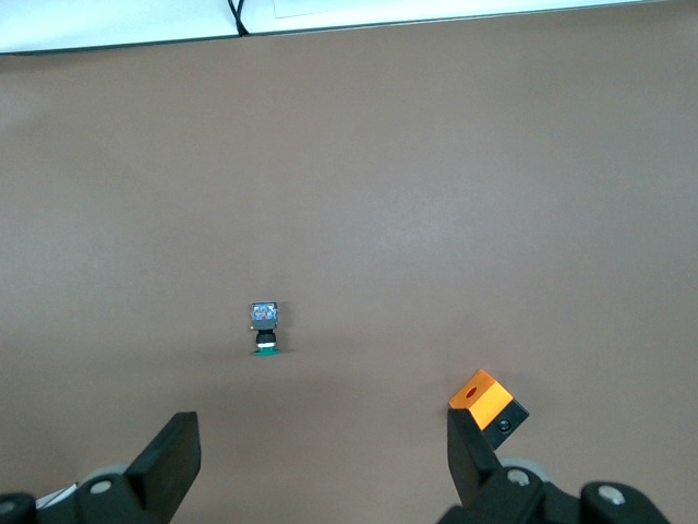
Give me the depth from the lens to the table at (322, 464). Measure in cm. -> 64.2 cm
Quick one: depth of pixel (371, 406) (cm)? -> 64.1 cm
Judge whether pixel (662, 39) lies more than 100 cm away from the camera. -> No
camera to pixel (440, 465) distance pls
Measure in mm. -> 638 mm
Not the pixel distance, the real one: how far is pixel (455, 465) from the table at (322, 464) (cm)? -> 56.2 cm
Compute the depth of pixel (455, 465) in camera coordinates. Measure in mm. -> 140 mm
